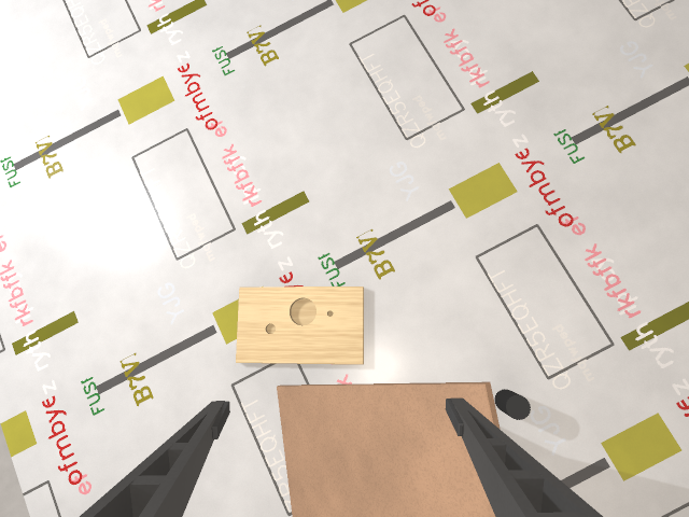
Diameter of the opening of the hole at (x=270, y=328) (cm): 0.9 centimeters
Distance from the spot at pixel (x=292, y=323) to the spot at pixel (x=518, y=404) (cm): 18.7 centimeters
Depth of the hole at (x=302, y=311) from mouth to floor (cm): 0.7 centimeters
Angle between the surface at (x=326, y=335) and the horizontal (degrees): 0 degrees
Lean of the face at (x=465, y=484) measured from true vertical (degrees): 43 degrees
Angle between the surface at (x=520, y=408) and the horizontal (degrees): 0 degrees
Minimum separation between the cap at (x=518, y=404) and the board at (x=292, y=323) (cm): 11.0 centimeters
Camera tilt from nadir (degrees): 11 degrees
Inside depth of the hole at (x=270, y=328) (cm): 0.4 centimeters
